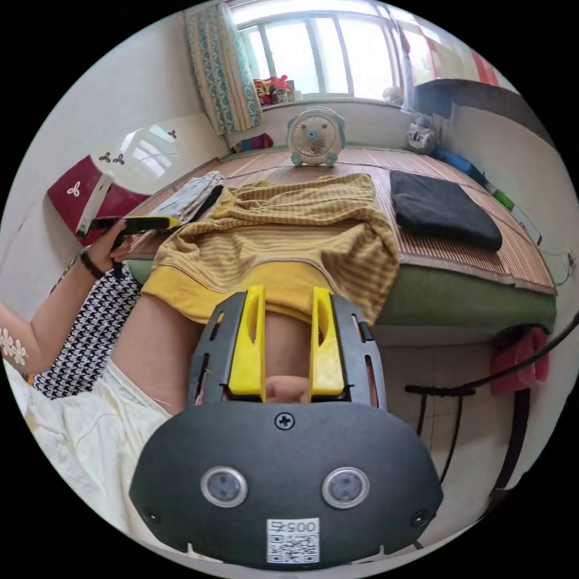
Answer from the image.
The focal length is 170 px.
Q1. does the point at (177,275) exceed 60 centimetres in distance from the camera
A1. No

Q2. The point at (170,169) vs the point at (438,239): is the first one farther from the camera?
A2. Yes

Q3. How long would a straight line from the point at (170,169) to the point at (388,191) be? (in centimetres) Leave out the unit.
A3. 161.5

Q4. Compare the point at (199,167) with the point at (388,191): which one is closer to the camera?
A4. point at (388,191)

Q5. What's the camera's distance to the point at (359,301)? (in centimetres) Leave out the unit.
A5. 32.8

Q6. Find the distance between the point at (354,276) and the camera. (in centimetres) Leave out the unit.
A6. 33.2

